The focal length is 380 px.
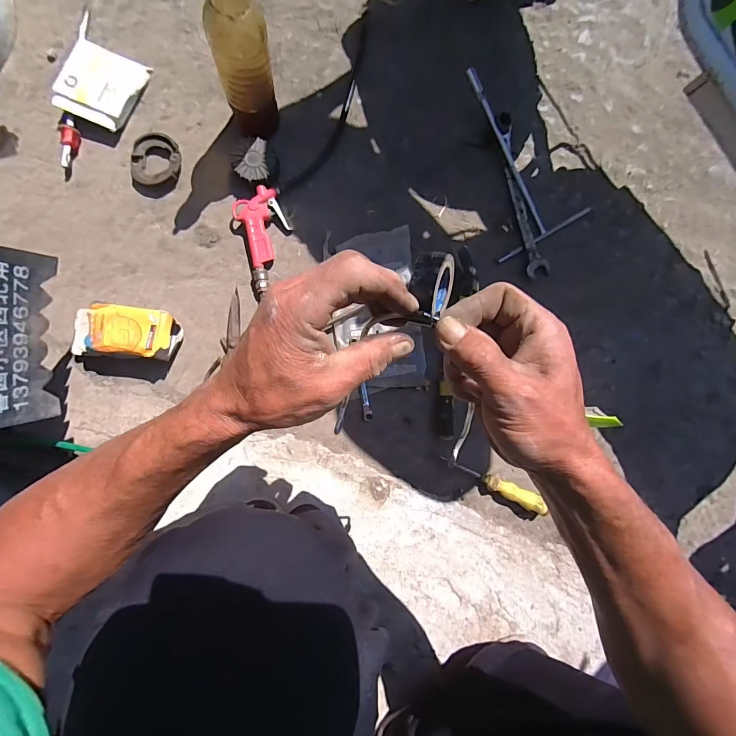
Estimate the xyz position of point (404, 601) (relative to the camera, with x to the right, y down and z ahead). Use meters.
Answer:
(0.054, 0.344, 0.554)

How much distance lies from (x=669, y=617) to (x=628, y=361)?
51.6 centimetres

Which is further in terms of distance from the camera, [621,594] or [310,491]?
[310,491]

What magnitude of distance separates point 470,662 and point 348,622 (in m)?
0.486

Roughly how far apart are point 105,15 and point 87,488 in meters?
0.839

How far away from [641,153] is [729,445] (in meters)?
0.537

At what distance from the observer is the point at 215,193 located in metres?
0.629

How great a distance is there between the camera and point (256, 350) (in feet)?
0.701

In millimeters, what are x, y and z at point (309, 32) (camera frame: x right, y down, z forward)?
(-102, -587, 658)

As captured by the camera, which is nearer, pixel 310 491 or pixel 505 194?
pixel 310 491

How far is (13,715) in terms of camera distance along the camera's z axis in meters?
0.184

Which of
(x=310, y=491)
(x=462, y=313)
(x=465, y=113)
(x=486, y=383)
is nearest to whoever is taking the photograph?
(x=486, y=383)

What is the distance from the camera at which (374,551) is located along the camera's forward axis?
56.4 cm

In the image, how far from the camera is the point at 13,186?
620 millimetres

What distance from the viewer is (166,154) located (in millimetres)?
621

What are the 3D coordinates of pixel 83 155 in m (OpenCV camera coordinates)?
(-0.473, -0.353, 0.625)

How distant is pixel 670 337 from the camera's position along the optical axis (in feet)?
2.147

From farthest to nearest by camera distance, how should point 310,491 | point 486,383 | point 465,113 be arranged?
1. point 465,113
2. point 310,491
3. point 486,383

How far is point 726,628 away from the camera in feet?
0.738

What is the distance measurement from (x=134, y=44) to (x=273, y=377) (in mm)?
795

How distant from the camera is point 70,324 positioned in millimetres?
609

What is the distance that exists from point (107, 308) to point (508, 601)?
0.756m

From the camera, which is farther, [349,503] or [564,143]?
[564,143]
